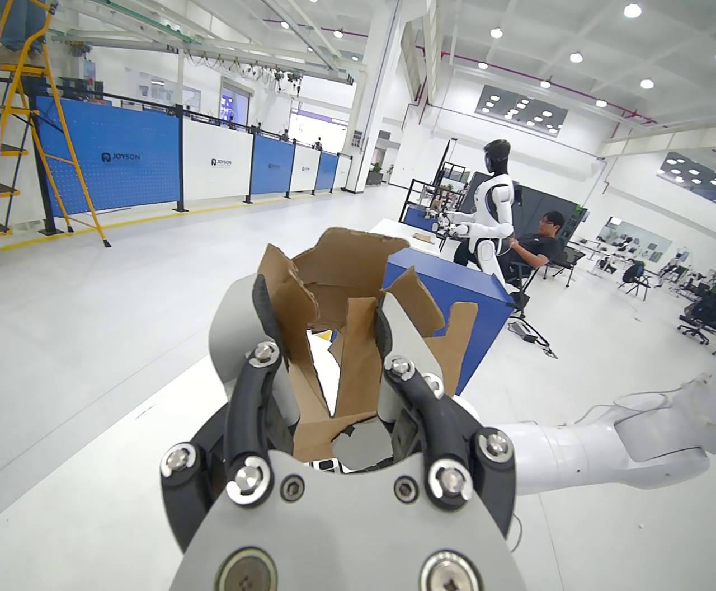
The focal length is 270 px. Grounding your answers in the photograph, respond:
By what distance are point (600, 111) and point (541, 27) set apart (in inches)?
93.50

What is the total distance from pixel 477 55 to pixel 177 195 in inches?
286.33

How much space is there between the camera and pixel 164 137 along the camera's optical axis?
276.9 centimetres

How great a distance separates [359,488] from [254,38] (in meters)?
8.608

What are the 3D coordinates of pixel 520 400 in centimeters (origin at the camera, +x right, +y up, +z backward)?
(115.7, -65.8, -175.9)

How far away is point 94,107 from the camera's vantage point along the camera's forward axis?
6.716 feet

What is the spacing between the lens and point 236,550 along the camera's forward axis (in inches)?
2.06

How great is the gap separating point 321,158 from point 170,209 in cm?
398.5

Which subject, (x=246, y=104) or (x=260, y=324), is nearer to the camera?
(x=260, y=324)

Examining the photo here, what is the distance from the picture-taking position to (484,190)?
2.094m

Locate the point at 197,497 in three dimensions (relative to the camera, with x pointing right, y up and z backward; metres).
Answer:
(-0.038, -0.049, -0.064)

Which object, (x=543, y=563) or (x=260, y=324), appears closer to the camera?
(x=260, y=324)

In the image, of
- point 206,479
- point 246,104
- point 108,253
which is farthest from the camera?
point 246,104

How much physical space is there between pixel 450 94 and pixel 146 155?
686.8cm

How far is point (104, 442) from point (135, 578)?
0.192 m

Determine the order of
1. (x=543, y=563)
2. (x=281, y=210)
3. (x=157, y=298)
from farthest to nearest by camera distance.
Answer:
1. (x=281, y=210)
2. (x=157, y=298)
3. (x=543, y=563)

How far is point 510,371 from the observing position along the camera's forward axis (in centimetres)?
203.1

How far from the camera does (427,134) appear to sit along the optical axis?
6.715 metres

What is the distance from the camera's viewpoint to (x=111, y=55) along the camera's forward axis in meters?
4.365

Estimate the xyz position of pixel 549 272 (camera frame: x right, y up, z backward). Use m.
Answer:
(4.285, 0.646, -5.561)

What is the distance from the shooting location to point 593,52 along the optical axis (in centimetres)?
439.4

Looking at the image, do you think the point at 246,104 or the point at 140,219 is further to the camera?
the point at 246,104

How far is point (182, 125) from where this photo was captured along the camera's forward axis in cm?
290.3
